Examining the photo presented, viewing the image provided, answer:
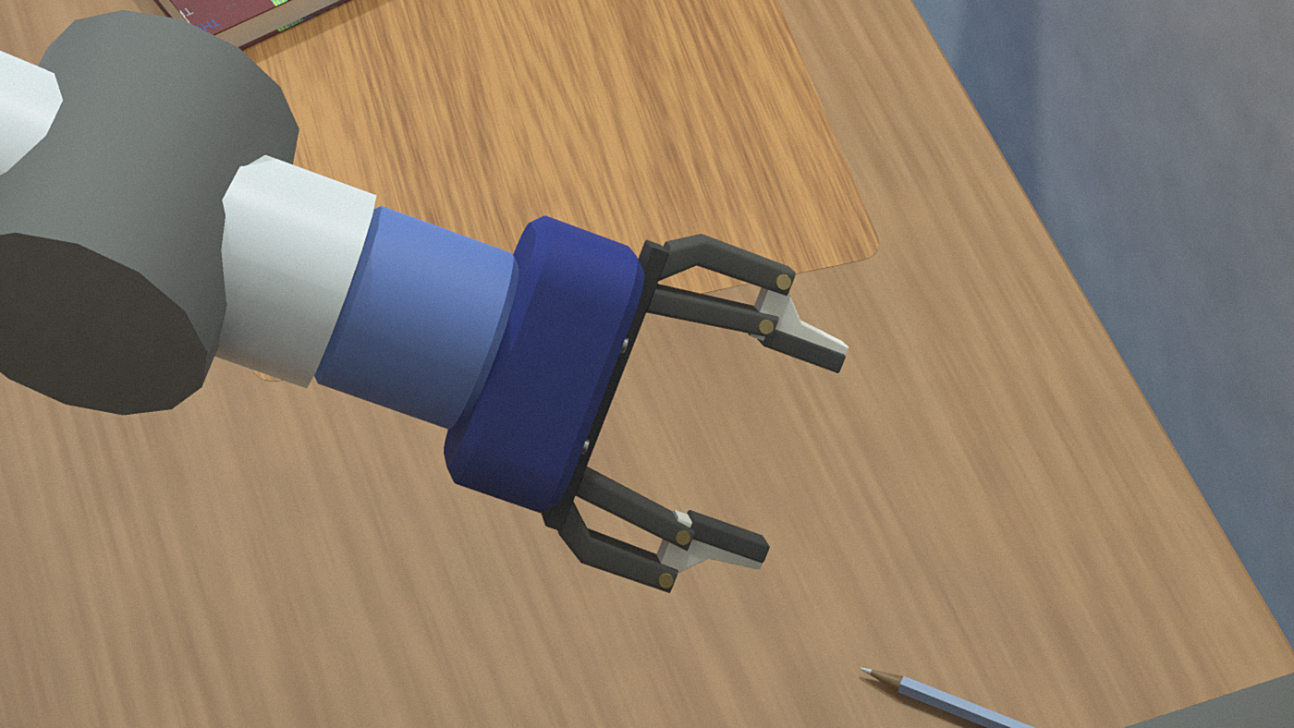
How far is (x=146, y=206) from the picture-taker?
76.6cm

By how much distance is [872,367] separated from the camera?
1.07 metres

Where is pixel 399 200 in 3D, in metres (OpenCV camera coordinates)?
(-0.104, -0.069, 1.119)

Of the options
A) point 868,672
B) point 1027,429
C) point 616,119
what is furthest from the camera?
point 616,119

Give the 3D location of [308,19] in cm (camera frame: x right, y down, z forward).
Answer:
(-15.1, -15.3, 118.2)

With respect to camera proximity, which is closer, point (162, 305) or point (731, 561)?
point (162, 305)

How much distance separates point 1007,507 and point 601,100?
0.871 feet

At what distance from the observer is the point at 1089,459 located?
1042 millimetres

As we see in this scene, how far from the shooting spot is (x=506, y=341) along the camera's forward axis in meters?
0.81

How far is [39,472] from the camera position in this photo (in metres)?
1.03

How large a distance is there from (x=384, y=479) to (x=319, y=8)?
258 mm

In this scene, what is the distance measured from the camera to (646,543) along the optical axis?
40.01 inches

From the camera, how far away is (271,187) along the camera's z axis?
0.80 metres

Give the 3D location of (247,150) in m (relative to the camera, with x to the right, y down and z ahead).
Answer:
(-0.120, -0.064, 0.800)

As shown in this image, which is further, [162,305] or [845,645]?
[845,645]

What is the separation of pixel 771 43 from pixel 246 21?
0.757ft

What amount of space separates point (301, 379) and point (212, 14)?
393 mm

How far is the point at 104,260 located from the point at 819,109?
0.47m

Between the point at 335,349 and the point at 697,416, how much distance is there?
279 millimetres

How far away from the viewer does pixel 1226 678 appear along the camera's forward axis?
0.98 metres

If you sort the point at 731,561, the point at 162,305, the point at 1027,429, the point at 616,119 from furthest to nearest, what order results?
the point at 616,119
the point at 1027,429
the point at 731,561
the point at 162,305

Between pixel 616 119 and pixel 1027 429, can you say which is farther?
pixel 616 119

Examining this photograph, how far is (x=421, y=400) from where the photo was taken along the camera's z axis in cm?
81.1
